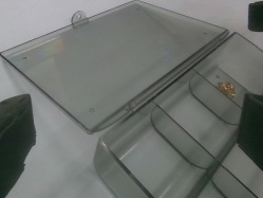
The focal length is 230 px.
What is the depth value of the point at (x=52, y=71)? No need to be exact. 20 centimetres
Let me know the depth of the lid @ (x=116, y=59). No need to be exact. 23 centimetres
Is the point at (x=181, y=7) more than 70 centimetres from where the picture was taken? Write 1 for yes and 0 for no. 0
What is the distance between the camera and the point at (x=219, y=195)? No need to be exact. 18 centimetres
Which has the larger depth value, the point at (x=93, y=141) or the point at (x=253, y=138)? The point at (x=93, y=141)
